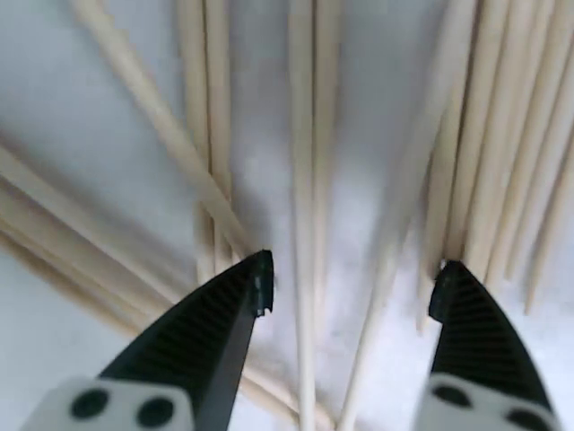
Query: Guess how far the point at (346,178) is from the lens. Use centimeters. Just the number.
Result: 10.8
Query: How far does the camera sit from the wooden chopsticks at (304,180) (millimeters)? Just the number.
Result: 108
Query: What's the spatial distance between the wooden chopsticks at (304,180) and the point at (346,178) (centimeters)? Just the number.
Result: 1.1
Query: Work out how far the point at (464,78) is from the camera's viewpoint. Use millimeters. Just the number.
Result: 97
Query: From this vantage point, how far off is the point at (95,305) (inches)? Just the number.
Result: 5.1
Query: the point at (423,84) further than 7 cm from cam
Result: Yes
